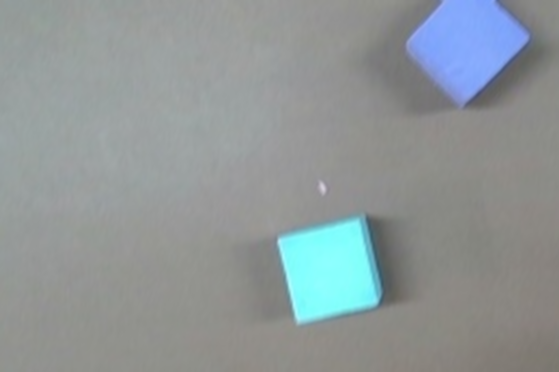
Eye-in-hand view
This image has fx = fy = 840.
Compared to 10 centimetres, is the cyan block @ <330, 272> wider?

No.

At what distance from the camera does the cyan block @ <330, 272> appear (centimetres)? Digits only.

58.1

